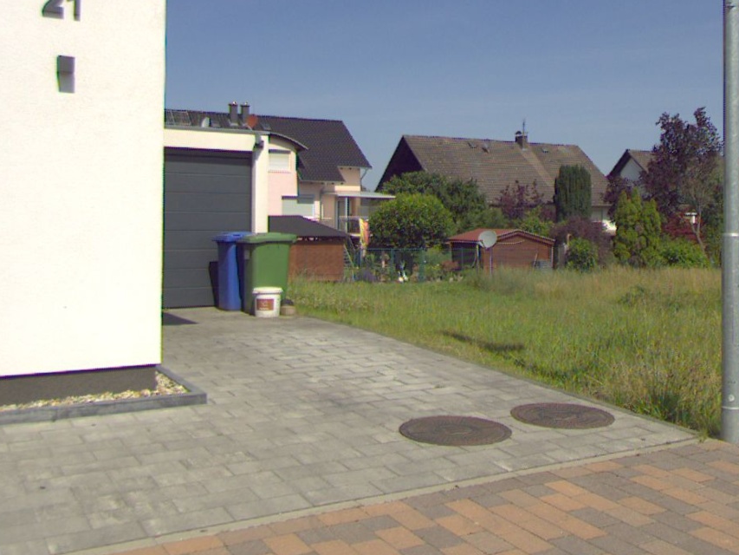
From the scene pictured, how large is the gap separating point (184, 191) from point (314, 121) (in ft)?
165

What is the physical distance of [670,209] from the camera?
57.7 m

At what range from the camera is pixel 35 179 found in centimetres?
605

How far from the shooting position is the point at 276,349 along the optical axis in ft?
27.0

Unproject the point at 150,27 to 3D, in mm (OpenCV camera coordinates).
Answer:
(-1583, -1750, 6274)

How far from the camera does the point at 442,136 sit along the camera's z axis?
2620 inches

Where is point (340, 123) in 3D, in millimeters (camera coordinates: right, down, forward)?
(-1986, -10904, 62679)

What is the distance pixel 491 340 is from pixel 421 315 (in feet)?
6.65

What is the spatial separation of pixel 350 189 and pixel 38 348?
48.4 metres

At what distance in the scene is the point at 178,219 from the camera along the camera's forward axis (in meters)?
12.5

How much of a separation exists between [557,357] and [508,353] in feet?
1.57

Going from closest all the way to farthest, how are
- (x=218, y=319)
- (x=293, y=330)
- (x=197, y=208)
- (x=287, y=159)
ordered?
(x=293, y=330), (x=218, y=319), (x=197, y=208), (x=287, y=159)

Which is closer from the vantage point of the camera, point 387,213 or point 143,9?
point 143,9

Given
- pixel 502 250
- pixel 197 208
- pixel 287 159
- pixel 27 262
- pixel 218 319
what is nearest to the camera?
pixel 27 262

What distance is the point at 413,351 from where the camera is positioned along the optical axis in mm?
8241

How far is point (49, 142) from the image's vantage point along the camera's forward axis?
19.8 ft

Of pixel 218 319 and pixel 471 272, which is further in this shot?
pixel 471 272

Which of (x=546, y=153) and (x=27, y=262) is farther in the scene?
(x=546, y=153)

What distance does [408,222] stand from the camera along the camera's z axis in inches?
1570

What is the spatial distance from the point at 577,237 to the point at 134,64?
36211mm

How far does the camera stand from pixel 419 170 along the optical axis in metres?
58.4

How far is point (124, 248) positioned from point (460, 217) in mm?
46434

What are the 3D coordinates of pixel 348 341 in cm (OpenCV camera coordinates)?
(-19, 60, 870)
